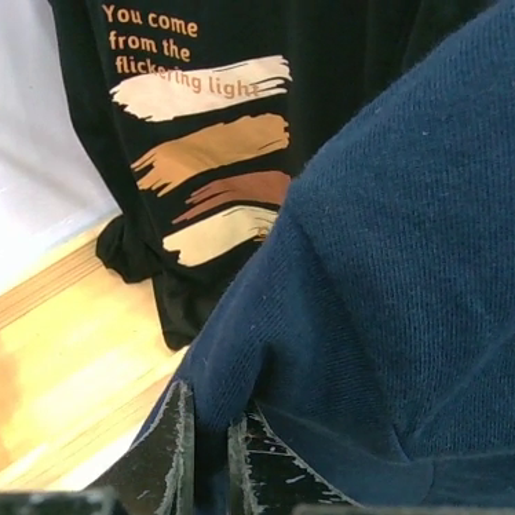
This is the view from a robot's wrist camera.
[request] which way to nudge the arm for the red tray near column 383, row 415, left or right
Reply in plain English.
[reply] There isn't a red tray in this view.
[request] how far away is the navy t-shirt near column 453, row 276 from the camera in this shot
(in cm) Reply in plain English.
[reply] It's 11.1 cm away.
